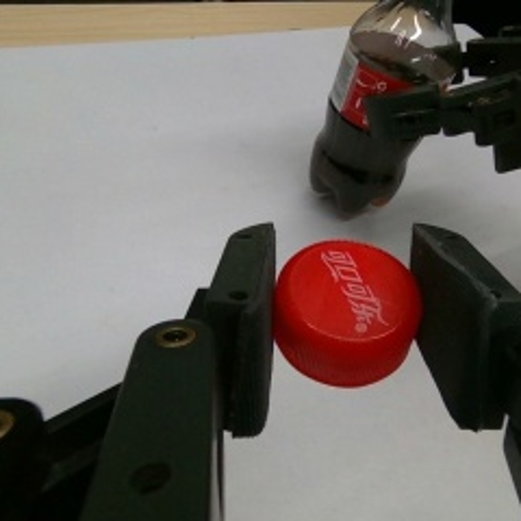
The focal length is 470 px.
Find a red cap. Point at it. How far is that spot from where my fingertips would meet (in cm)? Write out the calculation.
Where the fingertips would meet: at (350, 291), depth ≈ 11.4 cm
Red cap: at (348, 313), depth ≈ 9.5 cm
Ahead = object depth − fingertip depth = 9.5 − 11.4 = -1.9 cm
Right of the fingertips ≈ -0.2 cm
Down from the fingertips ≈ 0.3 cm
Distance = √(ahead² + right² + down²) = √((-1.9)² + (-0.2)² + 0.3²) = 1.9 cm
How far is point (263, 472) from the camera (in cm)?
21.7
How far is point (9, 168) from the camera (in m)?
0.27
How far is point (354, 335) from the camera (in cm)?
9.2
